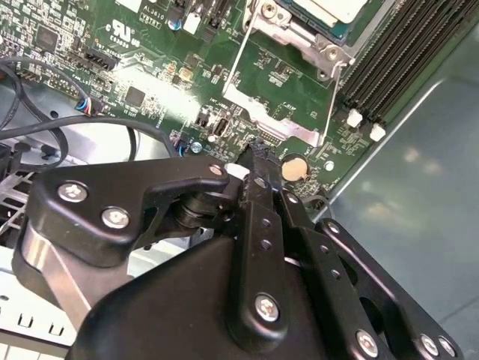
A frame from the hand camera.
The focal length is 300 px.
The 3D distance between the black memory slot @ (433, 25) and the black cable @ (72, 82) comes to 21.8 centimetres.
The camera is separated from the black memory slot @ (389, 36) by 17.9 centimetres.
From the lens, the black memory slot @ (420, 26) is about 17.6 centimetres away.
